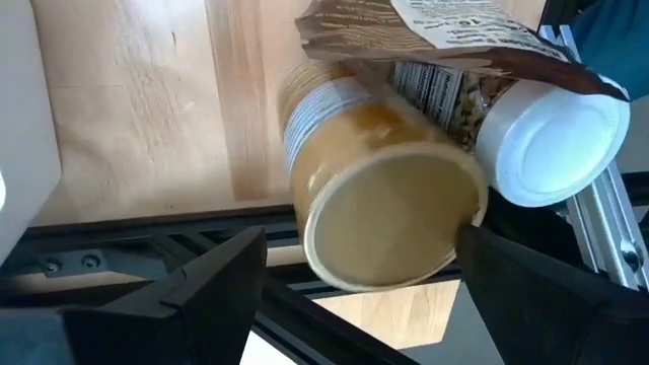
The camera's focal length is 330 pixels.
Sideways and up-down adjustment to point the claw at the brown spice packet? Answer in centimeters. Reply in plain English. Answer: 2.5 cm right and 6.3 cm up, then it's aligned.
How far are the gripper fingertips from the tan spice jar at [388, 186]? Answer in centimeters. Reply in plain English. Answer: Around 2.8 cm, I'd say.
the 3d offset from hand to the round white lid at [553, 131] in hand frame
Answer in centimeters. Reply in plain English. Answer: That's 5.7 cm right, 3.8 cm up and 0.0 cm back.
